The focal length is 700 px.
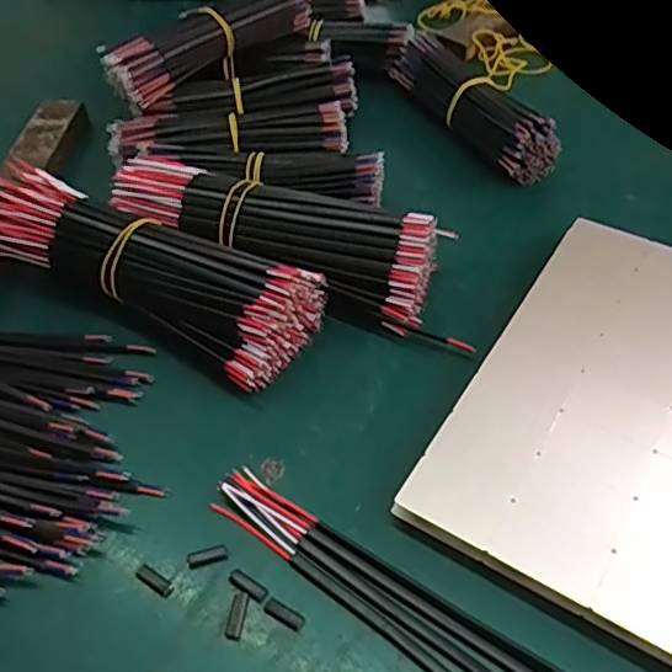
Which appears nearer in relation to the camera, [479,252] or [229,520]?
[229,520]

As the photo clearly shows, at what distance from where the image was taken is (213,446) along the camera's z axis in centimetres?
31.0

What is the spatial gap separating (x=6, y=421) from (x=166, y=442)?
74 millimetres

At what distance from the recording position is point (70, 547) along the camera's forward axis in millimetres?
280

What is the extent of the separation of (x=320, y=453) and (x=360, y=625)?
7.7 centimetres

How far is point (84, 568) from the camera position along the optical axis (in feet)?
0.913

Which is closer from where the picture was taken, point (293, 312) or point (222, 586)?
point (222, 586)

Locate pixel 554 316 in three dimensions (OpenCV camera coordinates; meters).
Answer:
(0.105, -0.009, 0.335)

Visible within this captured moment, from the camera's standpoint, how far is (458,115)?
17.71 inches

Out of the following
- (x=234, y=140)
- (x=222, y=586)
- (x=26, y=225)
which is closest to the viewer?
(x=222, y=586)

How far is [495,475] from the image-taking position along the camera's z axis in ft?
0.922

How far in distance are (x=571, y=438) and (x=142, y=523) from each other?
182 millimetres

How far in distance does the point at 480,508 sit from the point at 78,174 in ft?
1.134

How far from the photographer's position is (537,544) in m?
0.263

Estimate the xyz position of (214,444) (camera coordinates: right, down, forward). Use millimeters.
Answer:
(-54, 48, 310)

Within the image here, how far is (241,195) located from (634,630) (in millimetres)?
262

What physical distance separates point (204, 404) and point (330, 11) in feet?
1.116

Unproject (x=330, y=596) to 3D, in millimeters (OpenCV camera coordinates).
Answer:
(-2, 99, 266)

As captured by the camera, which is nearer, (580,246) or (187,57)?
(580,246)

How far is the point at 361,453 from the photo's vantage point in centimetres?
31.0

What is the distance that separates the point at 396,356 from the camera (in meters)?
0.344

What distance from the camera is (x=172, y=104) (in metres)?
0.443

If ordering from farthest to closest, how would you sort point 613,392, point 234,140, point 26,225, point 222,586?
point 234,140 > point 26,225 > point 613,392 > point 222,586
